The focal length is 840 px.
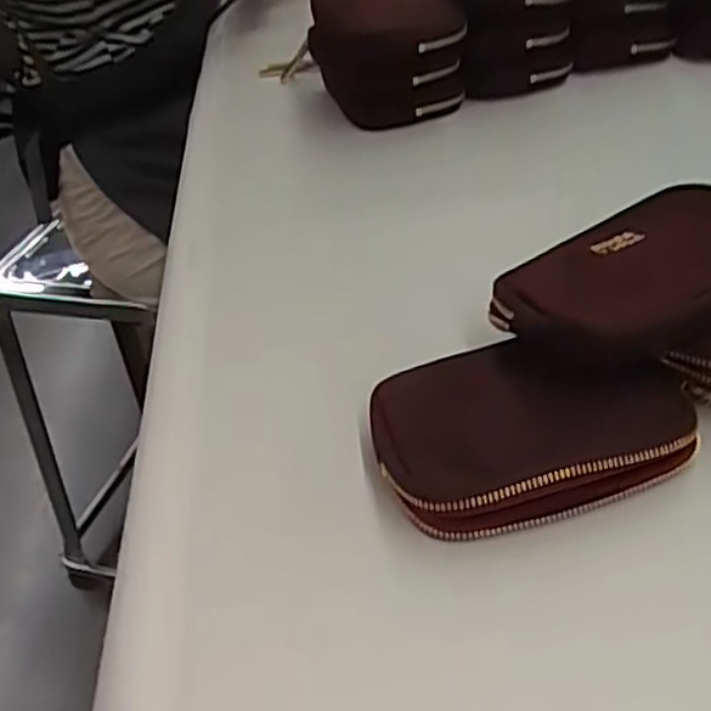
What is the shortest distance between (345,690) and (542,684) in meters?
0.072

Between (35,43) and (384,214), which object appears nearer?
(384,214)

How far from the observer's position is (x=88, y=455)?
6.685 feet

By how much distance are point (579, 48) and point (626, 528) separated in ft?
1.357

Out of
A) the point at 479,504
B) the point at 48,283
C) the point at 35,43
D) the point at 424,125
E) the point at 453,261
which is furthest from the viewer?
the point at 48,283

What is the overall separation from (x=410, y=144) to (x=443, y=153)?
30 millimetres

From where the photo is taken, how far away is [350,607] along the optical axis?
12.40 inches

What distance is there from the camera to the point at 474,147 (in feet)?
1.855

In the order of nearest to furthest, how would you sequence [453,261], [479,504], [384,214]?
[479,504], [453,261], [384,214]

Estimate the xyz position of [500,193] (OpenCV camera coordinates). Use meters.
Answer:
(0.090, -0.101, 0.523)

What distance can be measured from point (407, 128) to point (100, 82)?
1.307 feet

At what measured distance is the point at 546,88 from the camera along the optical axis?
2.009 feet

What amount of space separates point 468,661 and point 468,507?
2.45 inches

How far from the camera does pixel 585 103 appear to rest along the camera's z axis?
58.3 cm

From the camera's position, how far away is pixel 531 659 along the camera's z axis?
12.05 inches

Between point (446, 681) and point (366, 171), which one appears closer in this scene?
point (446, 681)

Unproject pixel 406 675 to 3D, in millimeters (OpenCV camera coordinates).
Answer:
(19, 118, 309)

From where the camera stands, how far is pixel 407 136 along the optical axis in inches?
23.21

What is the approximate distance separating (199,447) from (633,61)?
452mm

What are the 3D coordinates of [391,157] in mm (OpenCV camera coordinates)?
(25, -137, 578)

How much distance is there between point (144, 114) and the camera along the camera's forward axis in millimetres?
840

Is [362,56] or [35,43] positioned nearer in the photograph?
[362,56]

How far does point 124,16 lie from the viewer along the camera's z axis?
2.766 ft
